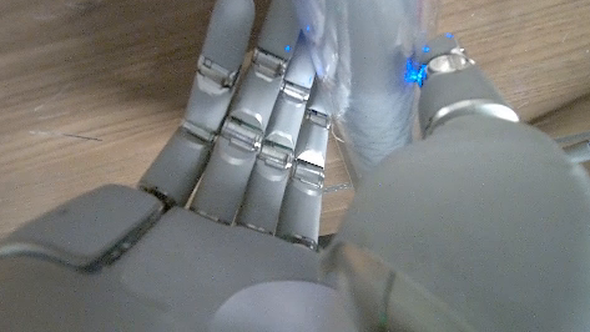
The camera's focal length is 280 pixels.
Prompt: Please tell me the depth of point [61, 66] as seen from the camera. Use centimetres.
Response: It's about 12.6 centimetres away.

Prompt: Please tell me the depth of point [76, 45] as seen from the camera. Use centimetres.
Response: It's about 11.8 centimetres away.

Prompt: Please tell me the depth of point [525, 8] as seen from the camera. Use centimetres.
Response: It's about 15.3 centimetres away.

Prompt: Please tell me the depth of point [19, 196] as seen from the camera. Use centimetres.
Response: It's about 22.0 centimetres away.

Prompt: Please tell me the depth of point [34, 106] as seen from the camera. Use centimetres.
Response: It's about 14.3 centimetres away.

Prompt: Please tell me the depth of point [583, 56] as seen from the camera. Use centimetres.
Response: It's about 20.2 centimetres away.

